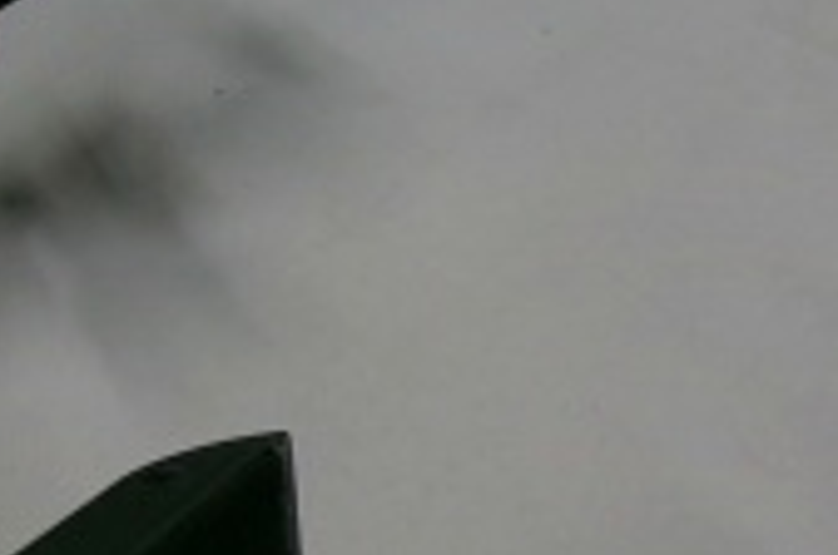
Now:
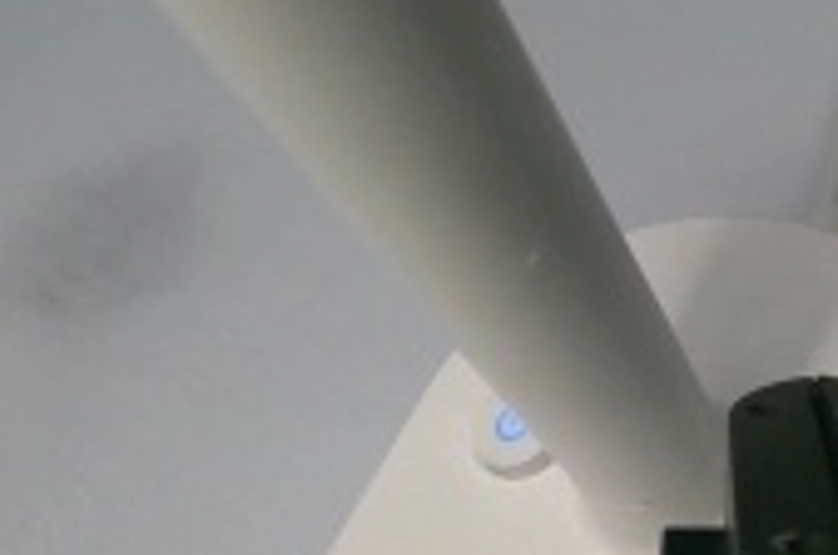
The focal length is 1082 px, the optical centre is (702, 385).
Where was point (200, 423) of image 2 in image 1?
out of view
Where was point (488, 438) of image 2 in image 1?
out of view
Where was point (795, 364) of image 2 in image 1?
out of view
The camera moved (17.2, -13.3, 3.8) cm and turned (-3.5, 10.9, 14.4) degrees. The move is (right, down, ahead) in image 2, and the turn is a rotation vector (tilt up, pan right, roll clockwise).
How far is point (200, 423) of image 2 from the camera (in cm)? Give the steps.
In image 1: out of view, so can't triangulate
Depth by eye ≈ 23.2 cm
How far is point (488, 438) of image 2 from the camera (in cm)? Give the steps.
In image 1: out of view, so can't triangulate
Depth by eye ≈ 17.2 cm
